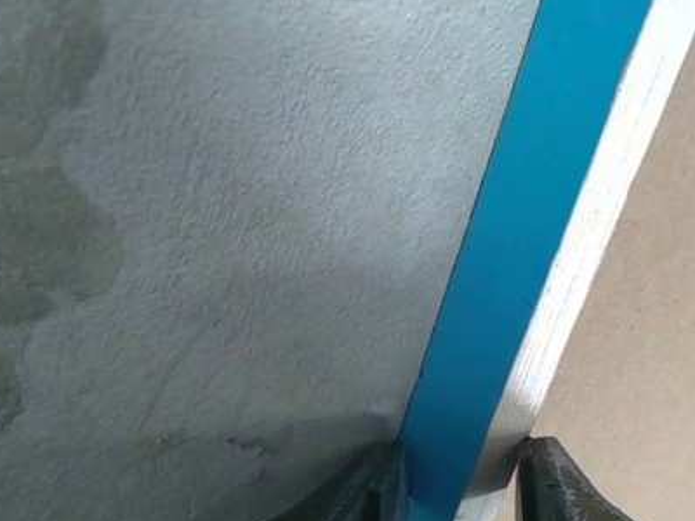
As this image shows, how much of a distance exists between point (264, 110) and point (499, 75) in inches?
1.59

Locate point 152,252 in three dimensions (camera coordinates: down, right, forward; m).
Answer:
(-0.001, -0.024, 0.100)

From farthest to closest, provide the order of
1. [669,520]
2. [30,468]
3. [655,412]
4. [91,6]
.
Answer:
[669,520] → [655,412] → [30,468] → [91,6]

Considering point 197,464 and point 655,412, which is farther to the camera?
point 655,412

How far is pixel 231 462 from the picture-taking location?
12.5cm

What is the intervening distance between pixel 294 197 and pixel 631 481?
167mm

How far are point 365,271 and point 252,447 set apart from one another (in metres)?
0.035

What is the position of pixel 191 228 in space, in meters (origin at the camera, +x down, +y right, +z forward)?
(-0.004, -0.019, 0.102)

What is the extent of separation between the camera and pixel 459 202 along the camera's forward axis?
127 millimetres

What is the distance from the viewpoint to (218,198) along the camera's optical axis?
102 mm

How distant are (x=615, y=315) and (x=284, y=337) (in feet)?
0.277

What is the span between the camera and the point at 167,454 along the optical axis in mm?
117

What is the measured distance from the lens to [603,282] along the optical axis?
0.507 ft

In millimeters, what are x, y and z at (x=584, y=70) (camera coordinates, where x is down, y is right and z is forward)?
(-30, 37, 115)

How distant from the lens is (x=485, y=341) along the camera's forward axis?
0.132 metres

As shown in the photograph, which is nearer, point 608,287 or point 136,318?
point 136,318

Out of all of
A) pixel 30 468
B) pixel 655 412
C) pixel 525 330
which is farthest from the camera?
pixel 655 412

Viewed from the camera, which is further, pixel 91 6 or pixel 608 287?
pixel 608 287

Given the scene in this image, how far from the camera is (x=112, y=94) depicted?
0.292 feet

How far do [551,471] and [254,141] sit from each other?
0.066 metres

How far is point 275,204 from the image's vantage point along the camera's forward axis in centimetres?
10.7

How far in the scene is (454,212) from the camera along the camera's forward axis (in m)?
0.127
